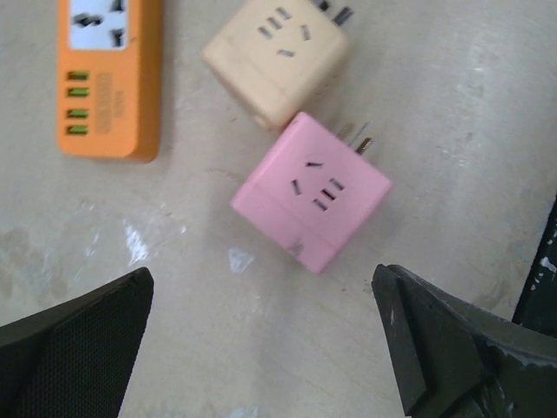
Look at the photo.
### Starting at the gripper's fingertips, how far do you go along each camera axis (x right, y down, z forward) to get to the pink plug? Answer in millimeters as x, y, z.
(19, -34, 35)

### Using the camera's axis convention (x right, y down, z forward), give the vector in millimeters that goes from the gripper's fingertips to the beige cube adapter.
(-1, -100, 34)

### If the gripper's fingertips are the origin and the axes are the camera's (x right, y down, z forward), what are the orange socket strip's coordinates in millimeters?
(-96, -108, 65)

